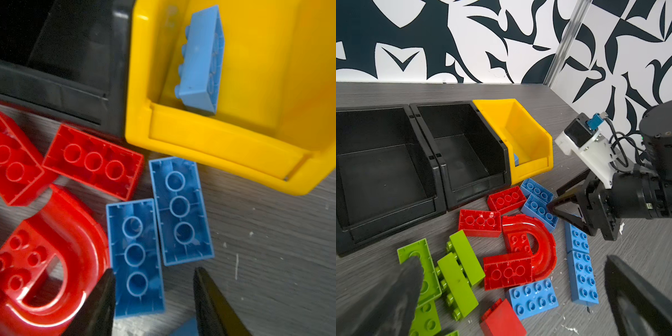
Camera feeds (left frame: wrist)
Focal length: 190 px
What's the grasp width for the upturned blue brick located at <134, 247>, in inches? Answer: 1.2 inches
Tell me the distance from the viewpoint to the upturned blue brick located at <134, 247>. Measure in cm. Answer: 12.2 centimeters
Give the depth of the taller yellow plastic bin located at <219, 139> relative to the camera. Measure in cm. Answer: 11.2 centimeters
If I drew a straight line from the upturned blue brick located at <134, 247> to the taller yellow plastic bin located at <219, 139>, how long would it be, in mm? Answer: 83 millimeters
